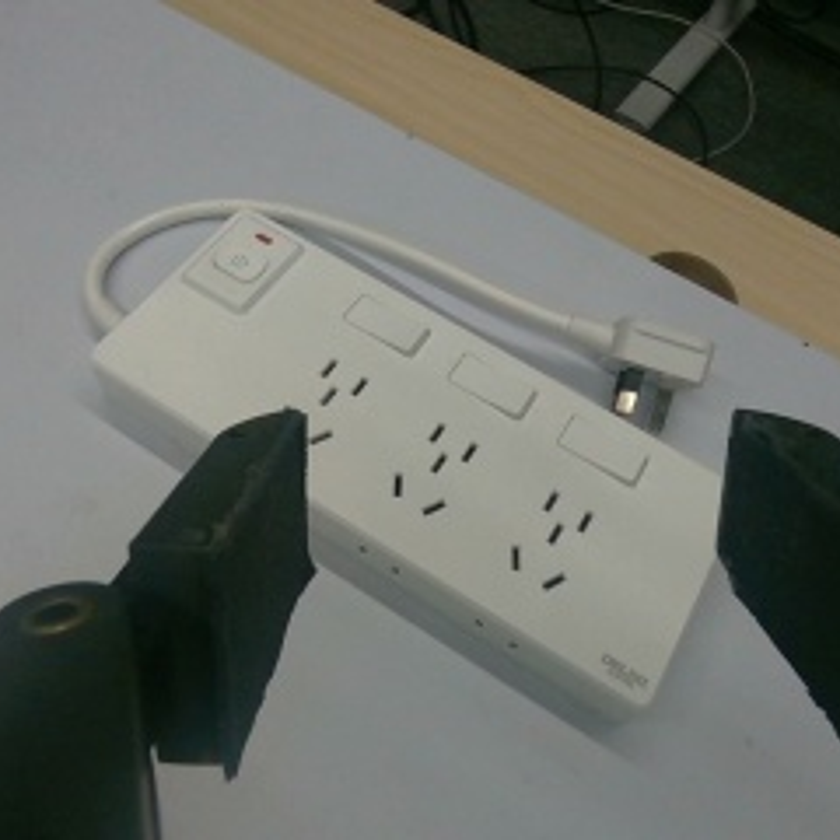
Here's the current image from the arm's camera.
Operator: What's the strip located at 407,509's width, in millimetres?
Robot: Looks like 95 mm.
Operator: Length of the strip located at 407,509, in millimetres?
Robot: I'd say 210 mm.
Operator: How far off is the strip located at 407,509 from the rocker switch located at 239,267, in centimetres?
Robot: Estimated: 11.0 cm.
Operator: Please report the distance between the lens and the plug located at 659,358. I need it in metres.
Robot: Close to 0.270 m.
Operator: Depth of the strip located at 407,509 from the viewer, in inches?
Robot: About 9.5 in from the camera.
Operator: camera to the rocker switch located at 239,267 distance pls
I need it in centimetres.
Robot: 27.6 cm.
